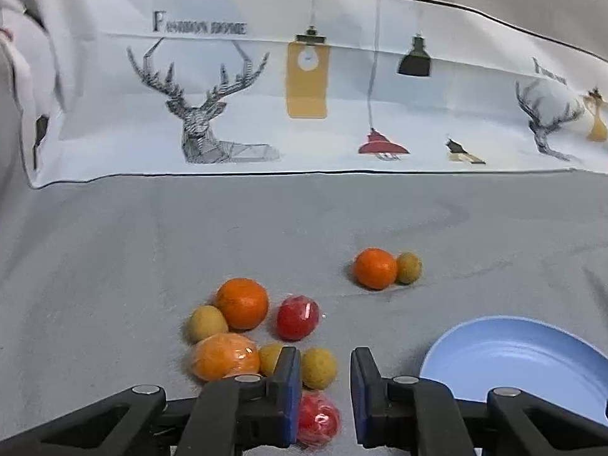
Prompt: Please say whether the red fruit at (298, 314) appears left or right of the yellow-green fruit at (205, 323) in the photo.
Response: right

Prompt: Does the red fruit at (298, 314) measure over 60 mm across?
Response: no

Prompt: Is the orange at (243, 300) less wide than 23 mm?
Response: no

Prompt: In the camera's frame, what displacement brings the orange at (243, 300) to where the red fruit at (298, 314) is? Give left/right, up/down and forward/back.
Response: right by 39 mm, down by 10 mm and forward by 6 mm

